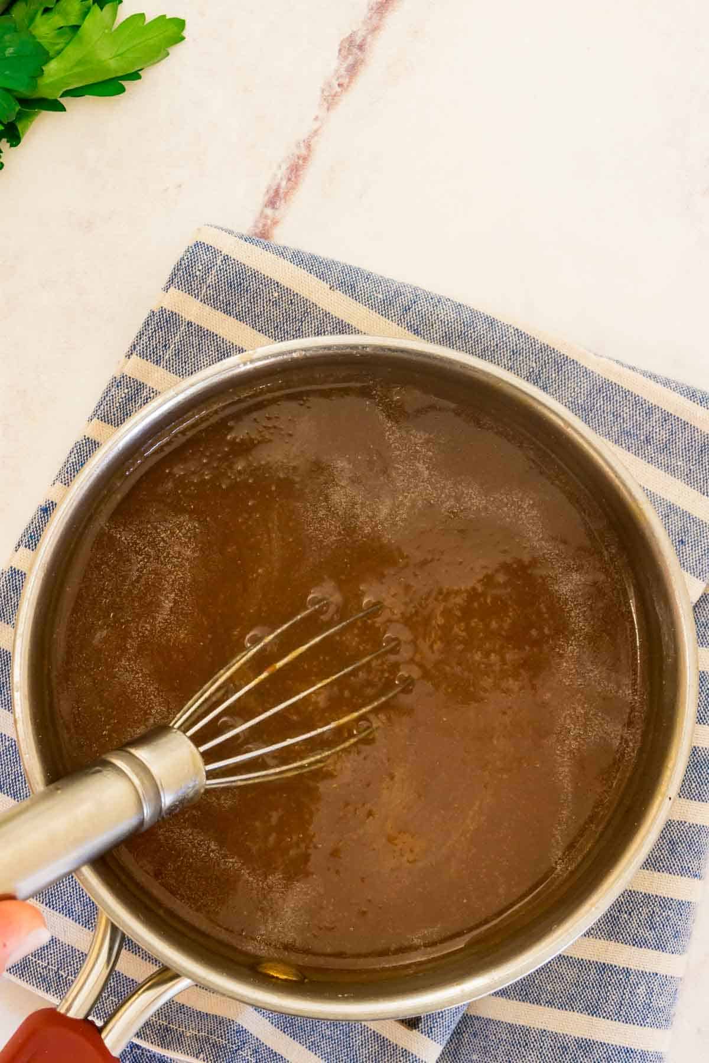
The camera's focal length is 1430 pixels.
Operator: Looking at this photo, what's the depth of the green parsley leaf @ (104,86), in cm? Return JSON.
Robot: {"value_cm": 49.2}
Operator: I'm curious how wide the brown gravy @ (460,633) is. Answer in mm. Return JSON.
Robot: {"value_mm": 172}
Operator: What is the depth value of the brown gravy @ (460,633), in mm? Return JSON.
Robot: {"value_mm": 419}
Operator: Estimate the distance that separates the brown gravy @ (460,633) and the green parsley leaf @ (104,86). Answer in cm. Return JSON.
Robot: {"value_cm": 22.9}
